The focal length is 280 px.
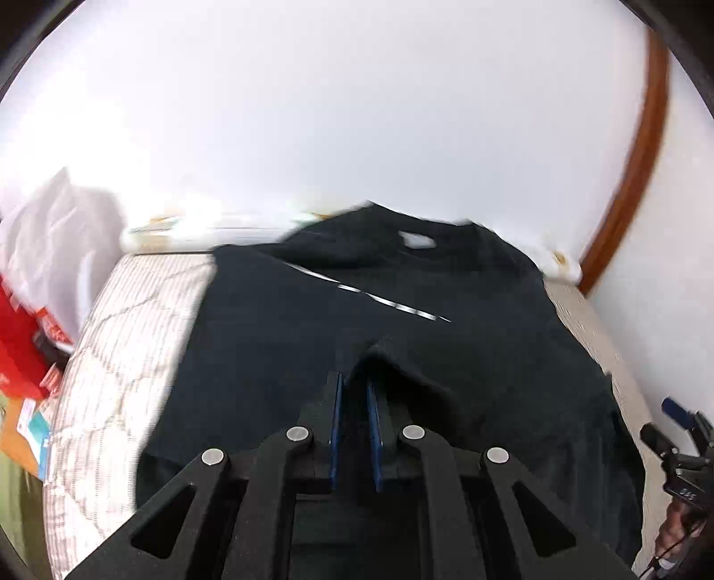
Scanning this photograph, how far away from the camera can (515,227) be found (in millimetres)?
377

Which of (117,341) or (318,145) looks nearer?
(117,341)

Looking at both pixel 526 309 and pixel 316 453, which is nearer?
pixel 316 453

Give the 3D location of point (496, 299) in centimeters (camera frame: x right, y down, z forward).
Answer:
(18.6, -1.2, 31.9)

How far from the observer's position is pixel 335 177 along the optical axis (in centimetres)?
30.6

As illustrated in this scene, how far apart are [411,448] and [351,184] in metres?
0.311

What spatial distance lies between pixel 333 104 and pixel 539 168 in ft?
1.047

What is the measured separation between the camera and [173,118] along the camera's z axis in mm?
213

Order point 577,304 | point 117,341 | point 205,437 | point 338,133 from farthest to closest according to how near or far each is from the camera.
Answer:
point 577,304, point 338,133, point 117,341, point 205,437

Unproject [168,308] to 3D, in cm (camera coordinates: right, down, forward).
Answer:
(-19.5, 0.1, 25.0)

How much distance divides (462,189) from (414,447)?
1.172 ft

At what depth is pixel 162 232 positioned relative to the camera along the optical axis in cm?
28.1

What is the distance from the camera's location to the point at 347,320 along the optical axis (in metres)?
0.257

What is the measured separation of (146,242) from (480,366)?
16.55 inches

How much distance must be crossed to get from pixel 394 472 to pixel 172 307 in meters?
0.281

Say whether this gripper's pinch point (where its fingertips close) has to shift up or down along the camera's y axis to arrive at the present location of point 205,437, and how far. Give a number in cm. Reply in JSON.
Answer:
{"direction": "down", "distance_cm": 4.6}

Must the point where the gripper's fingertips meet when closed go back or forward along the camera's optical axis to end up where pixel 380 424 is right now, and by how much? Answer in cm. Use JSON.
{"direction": "back", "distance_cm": 5.2}

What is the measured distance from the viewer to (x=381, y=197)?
1.077ft

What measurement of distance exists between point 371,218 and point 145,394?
303 millimetres

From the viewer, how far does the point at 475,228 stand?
335 millimetres

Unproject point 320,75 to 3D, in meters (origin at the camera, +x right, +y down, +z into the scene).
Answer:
(-0.033, -0.252, 0.217)

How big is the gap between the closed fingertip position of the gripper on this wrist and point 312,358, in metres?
0.092

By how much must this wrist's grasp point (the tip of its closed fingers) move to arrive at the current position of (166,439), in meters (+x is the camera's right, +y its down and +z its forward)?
(-0.120, 0.050, 0.004)

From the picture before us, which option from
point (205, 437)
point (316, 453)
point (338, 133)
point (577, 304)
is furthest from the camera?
point (577, 304)

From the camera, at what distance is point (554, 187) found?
33.5cm

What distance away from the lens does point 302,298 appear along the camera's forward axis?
262mm
